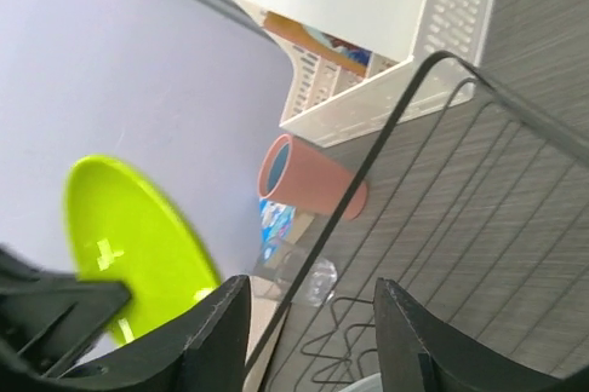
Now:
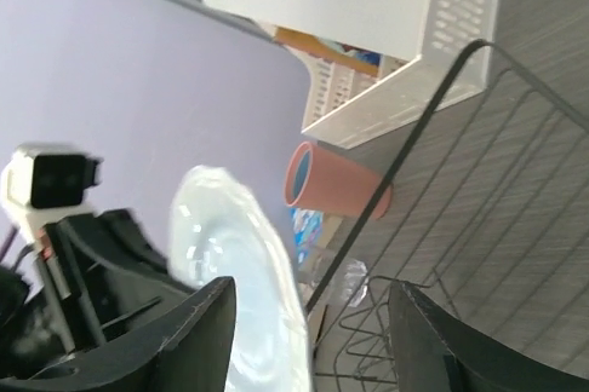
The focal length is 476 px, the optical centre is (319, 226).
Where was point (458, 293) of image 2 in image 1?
[431, 300]
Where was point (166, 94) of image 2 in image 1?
[141, 73]
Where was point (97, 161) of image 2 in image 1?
moved
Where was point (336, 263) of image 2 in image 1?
[309, 262]
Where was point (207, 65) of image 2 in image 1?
[187, 48]
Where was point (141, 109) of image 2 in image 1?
[113, 85]
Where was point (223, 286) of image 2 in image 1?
on the gripper
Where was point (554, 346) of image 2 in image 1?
[524, 359]
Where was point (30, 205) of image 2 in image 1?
moved
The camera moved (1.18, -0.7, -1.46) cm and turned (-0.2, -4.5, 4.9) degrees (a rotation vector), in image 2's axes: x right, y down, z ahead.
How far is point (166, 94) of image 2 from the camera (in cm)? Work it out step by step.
In image 1: (141, 73)
Lens distortion: small
With the camera's turn undone = (141, 73) rotated by (0.2, 4.5, -4.9) degrees = (170, 89)
Parallax in y = 89 − 94 = -5 px, too small to triangulate
Depth ≈ 86.8 cm
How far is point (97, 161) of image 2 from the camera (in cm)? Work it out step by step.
In image 1: it moved, so can't triangulate
Depth ≈ 35.0 cm
